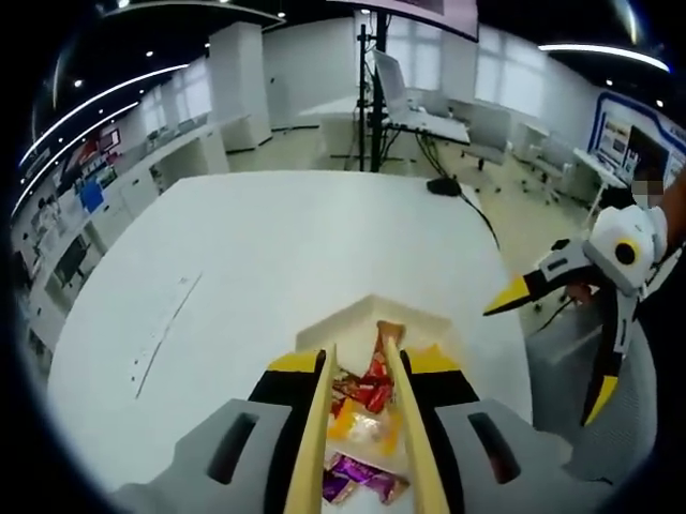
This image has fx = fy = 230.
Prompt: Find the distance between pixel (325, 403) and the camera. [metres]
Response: Roughly 0.068 metres from the viewpoint.

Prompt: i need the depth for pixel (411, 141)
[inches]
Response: Its depth is about 91.6 inches.

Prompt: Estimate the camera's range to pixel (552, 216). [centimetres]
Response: Maybe 185.8 centimetres.

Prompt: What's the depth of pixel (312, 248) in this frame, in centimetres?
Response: Maybe 41.1 centimetres.

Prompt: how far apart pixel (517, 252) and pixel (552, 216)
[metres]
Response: About 1.119 metres, straight-line.

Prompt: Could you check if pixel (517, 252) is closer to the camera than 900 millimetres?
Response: No

